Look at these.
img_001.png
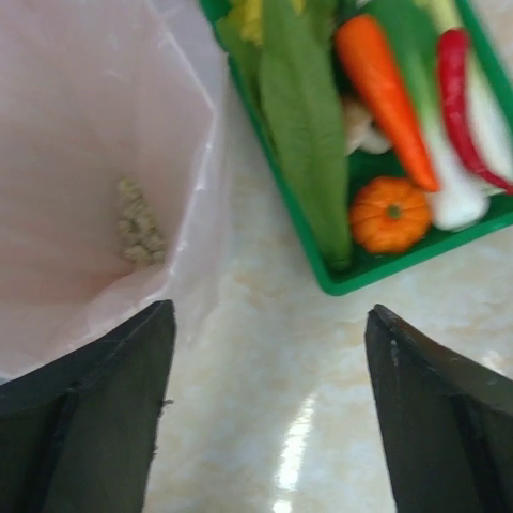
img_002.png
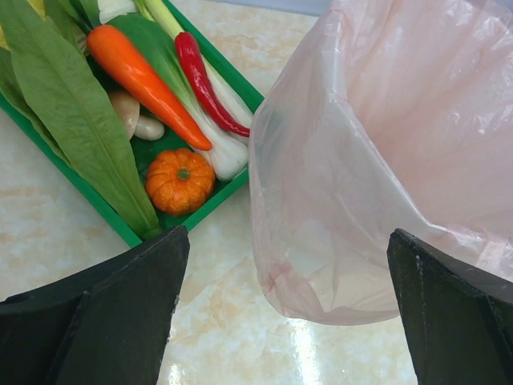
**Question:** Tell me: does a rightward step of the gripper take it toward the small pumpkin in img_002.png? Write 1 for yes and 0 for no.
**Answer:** 0

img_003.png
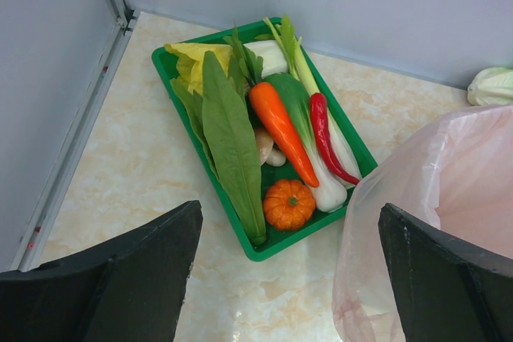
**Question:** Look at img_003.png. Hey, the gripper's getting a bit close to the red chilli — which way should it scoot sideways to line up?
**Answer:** Right.

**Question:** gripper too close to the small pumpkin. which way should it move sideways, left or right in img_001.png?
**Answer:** Left.

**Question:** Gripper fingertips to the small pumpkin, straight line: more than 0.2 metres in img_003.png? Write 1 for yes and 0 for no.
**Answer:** 1

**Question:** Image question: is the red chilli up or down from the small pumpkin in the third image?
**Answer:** Up.

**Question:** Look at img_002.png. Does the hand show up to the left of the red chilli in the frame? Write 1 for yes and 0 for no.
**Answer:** 0

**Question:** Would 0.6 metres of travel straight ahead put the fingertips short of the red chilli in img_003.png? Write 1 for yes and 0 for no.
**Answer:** 0

